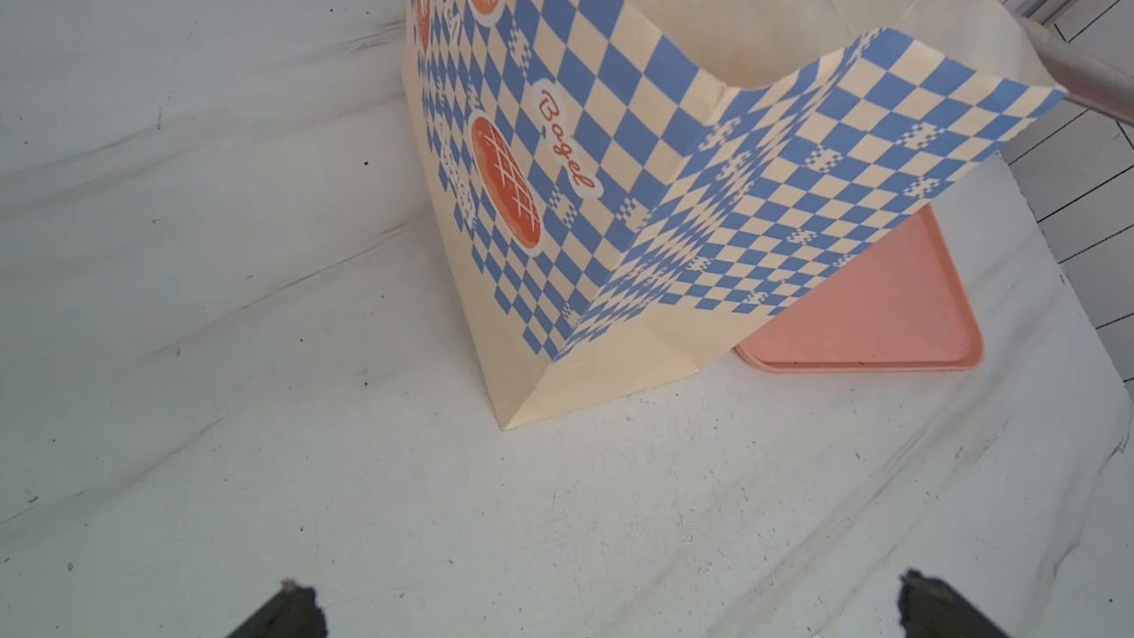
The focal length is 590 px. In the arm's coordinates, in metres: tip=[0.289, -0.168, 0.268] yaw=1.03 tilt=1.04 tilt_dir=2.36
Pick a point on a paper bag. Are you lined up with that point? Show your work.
Paper bag: pixel (733, 159)
Where the gripper would land if lowered straight down: (408, 625)
Offset right in the picture ≈ 0.040 m
Offset up in the picture ≈ 0.097 m
Picture right, in the arm's axes = (cos(yaw), sin(yaw)) = (cos(1.03), sin(1.03)) = (0.515, 0.857)
Picture up, in the arm's axes = (-sin(yaw), cos(yaw)) = (-0.857, 0.515)
Move = offset right * picture right + offset up * picture up = 0.040 * (0.515, 0.857) + 0.097 * (-0.857, 0.515) = (-0.063, 0.084) m
Target = tip + move = (0.289, -0.168) + (-0.063, 0.084) = (0.226, -0.084) m
Length of the move = sqrt((-0.063)^2 + 0.084^2) = 0.105 m
Lined up (within 0.02 m)? 0.105 >= 0.02, so no
